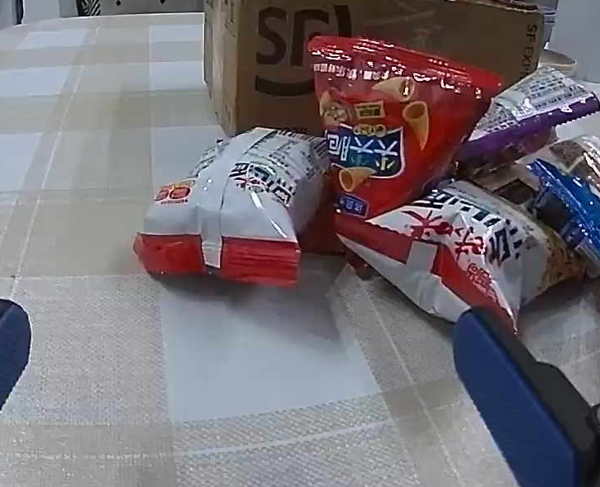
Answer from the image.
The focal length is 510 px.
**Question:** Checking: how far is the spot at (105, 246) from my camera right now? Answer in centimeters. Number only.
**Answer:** 26.8

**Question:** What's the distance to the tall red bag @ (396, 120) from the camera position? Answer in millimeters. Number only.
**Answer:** 227

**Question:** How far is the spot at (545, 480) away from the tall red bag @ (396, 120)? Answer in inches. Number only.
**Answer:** 7.1

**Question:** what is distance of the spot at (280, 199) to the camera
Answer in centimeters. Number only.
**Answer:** 22.4

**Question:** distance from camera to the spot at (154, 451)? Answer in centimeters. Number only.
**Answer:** 17.3

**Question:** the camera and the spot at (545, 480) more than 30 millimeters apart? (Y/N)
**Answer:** Y

